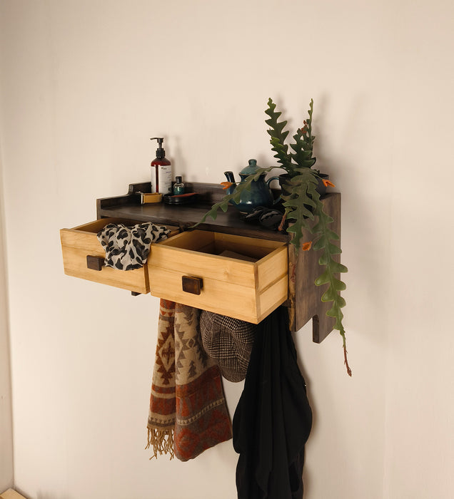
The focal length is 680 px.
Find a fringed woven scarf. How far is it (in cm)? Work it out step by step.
Position in the image: (185, 389)
Edge pixels: (178, 304), (190, 458)
Apparent span = sqrt((190 - 178)^2 + (458 - 304)^2) = 154 px
Physical span ≈ 54.0 cm
Distance from the camera = focal length * physical span / apparent span = 680 * 54.0 / 154 = 238.4 cm
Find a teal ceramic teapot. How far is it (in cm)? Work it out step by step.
Position in the image: (255, 190)
Edge pixels: (243, 168), (258, 205)
Apparent span = sqrt((258 - 243)^2 + (205 - 168)^2) = 40 px
Physical span ≈ 12.0 cm
Distance from the camera = focal length * physical span / apparent span = 680 * 12.0 / 40 = 204.0 cm
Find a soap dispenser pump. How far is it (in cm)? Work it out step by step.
Position in the image: (160, 170)
Edge pixels: (158, 137), (163, 193)
Apparent span = sqrt((163 - 158)^2 + (193 - 137)^2) = 56 px
Physical span ≈ 19.4 cm
Distance from the camera = focal length * physical span / apparent span = 680 * 19.4 / 56 = 235.6 cm
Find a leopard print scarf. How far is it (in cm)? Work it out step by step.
Position in the image: (129, 244)
Edge pixels: (105, 251), (170, 231)
Apparent span = sqrt((170 - 105)^2 + (251 - 231)^2) = 68 px
Physical span ≈ 19.6 cm
Distance from the camera = focal length * physical span / apparent span = 680 * 19.6 / 68 = 196.0 cm
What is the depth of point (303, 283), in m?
1.940
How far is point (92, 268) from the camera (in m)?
2.065
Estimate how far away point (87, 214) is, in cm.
273.4
